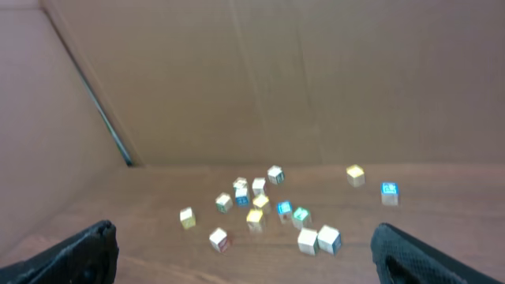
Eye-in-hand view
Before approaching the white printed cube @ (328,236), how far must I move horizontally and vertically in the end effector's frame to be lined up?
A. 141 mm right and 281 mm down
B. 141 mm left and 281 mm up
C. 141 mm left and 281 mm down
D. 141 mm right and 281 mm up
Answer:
A. 141 mm right and 281 mm down
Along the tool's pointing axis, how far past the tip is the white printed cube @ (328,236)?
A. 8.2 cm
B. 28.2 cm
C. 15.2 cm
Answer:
B. 28.2 cm
